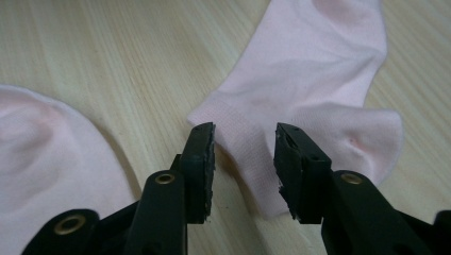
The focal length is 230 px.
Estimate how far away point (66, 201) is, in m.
0.101
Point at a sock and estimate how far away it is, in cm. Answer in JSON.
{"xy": [298, 81], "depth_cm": 11.5}
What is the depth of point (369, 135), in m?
0.098
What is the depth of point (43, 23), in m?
0.135
